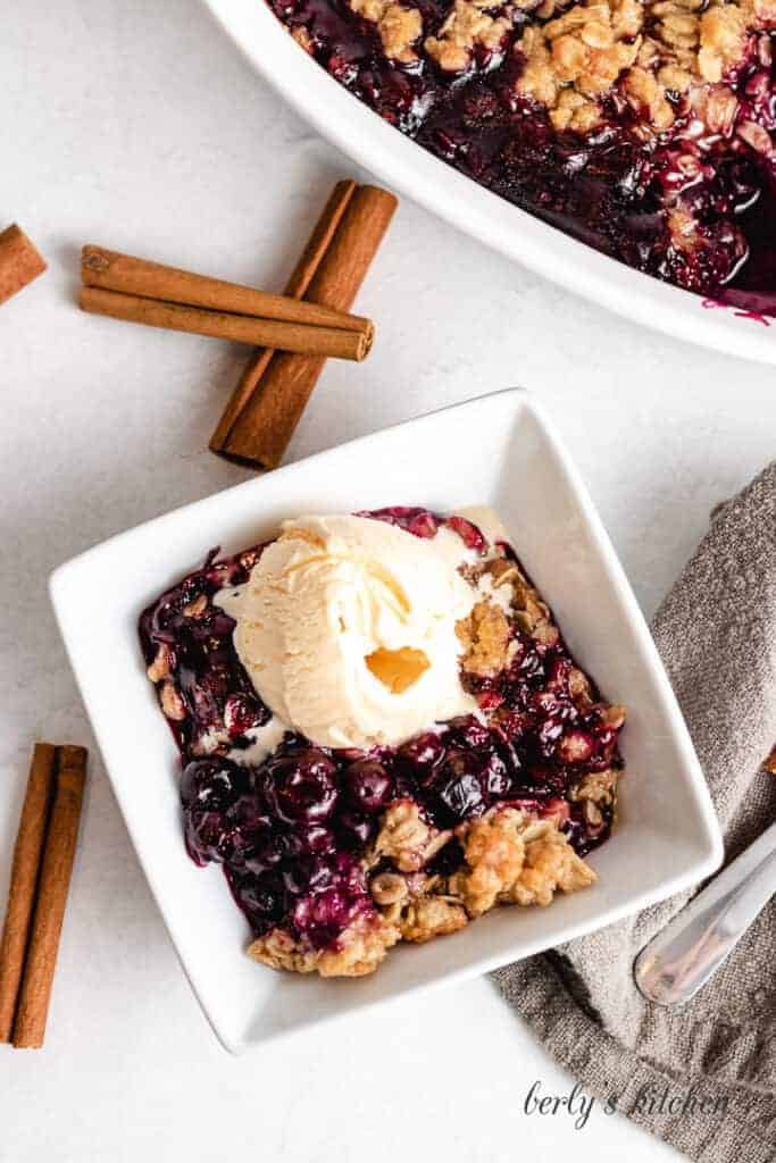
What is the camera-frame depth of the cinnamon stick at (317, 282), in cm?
66.6
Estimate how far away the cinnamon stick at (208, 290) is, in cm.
66.0
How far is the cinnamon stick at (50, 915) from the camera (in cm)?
65.3
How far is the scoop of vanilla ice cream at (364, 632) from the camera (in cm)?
61.4
